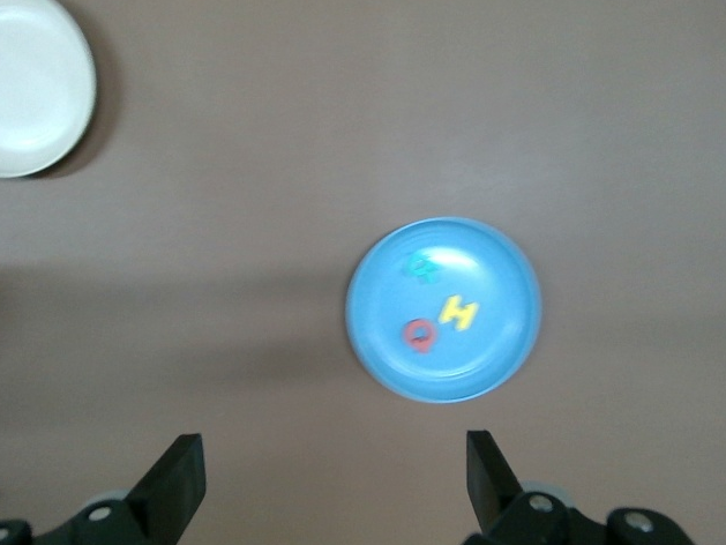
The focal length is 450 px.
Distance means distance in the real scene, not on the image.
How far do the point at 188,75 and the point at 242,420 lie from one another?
38.7 centimetres

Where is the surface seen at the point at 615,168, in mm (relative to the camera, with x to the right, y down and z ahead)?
(268, -111, 469)

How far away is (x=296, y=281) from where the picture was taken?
1.624 feet

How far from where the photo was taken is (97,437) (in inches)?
20.56

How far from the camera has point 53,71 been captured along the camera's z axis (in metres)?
0.479

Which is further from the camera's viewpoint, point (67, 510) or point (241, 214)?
point (67, 510)

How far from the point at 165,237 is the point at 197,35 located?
22.0cm

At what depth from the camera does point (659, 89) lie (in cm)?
46.0

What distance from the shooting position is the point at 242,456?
517 mm

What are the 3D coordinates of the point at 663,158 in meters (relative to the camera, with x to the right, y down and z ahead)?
(0.317, -0.120, 0.465)

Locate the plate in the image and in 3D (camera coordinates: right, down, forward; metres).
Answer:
[501,274], at (0.148, 0.002, 0.475)

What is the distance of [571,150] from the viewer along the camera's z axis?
0.469 meters

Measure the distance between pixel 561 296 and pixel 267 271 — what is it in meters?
0.323

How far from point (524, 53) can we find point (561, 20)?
5.0cm

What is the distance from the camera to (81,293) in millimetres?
507

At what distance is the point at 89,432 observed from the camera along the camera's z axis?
52.2 cm

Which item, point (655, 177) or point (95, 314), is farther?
point (95, 314)

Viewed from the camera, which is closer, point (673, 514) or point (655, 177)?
point (655, 177)
